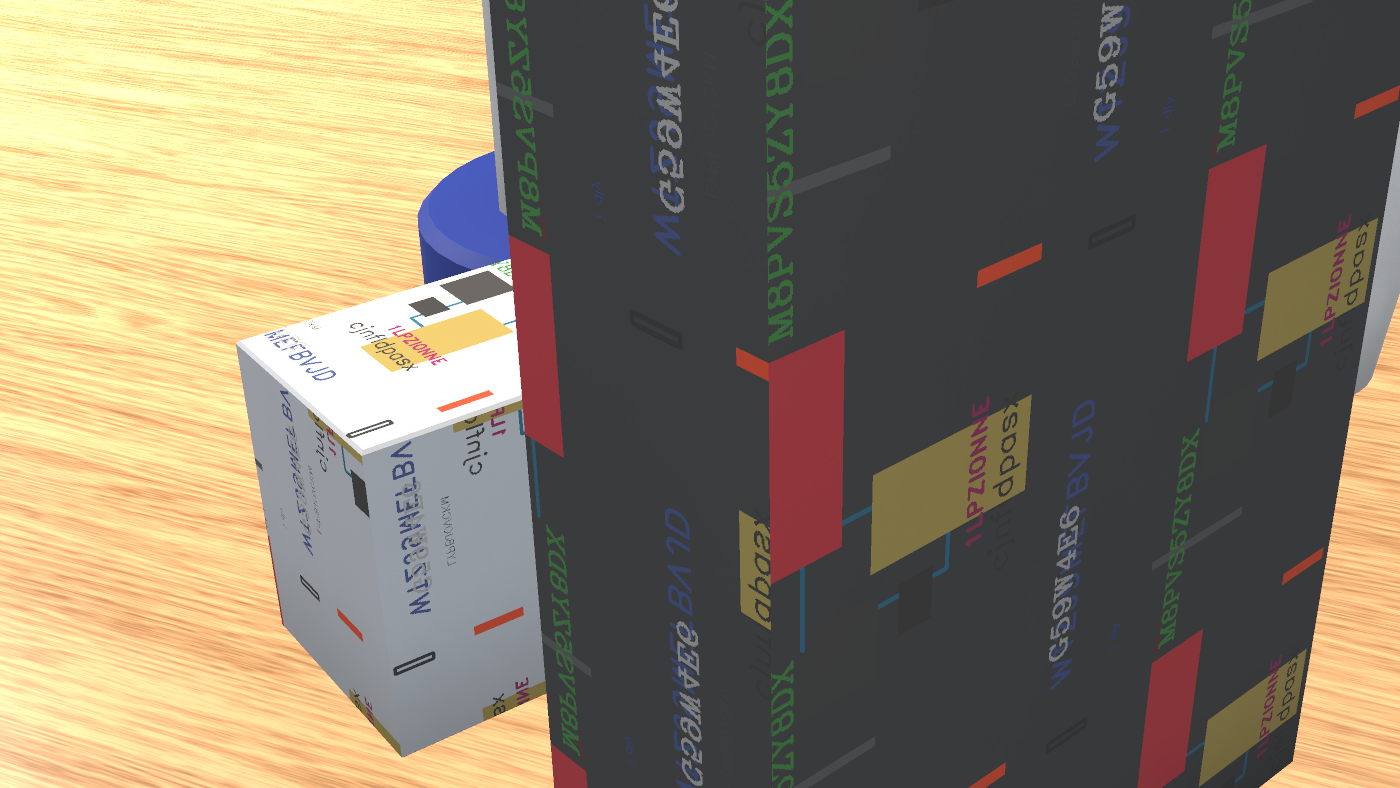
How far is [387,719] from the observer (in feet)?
1.358

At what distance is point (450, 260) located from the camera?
57.9 centimetres

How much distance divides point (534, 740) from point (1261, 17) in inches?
9.00

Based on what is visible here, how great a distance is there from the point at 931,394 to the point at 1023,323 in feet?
0.068

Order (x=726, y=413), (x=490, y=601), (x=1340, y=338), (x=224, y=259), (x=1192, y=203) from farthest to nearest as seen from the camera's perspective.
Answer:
(x=224, y=259) → (x=490, y=601) → (x=1340, y=338) → (x=1192, y=203) → (x=726, y=413)

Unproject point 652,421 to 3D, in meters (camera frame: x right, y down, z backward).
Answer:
(-0.007, 0.004, -0.266)

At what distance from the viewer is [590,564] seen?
0.966 feet

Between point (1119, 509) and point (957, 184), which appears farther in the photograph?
point (1119, 509)

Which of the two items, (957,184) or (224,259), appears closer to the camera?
(957,184)

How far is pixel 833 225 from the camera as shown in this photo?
0.239 metres

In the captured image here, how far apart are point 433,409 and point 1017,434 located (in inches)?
5.88

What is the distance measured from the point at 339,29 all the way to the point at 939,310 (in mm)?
693

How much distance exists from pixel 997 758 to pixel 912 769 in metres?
0.024

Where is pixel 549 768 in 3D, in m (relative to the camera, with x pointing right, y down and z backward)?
(-0.034, 0.084, -0.410)

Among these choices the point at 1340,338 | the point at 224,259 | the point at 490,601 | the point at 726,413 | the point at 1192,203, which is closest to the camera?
the point at 726,413

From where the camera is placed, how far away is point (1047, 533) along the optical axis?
0.991 ft

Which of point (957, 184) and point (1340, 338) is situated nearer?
point (957, 184)

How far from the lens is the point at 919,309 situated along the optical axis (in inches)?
10.15

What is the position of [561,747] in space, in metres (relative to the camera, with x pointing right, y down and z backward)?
(-0.025, 0.063, -0.325)

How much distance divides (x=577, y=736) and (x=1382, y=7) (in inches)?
7.39

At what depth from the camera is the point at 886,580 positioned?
276mm

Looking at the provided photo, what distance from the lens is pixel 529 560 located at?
41.4 cm

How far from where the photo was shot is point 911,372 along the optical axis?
0.262 meters
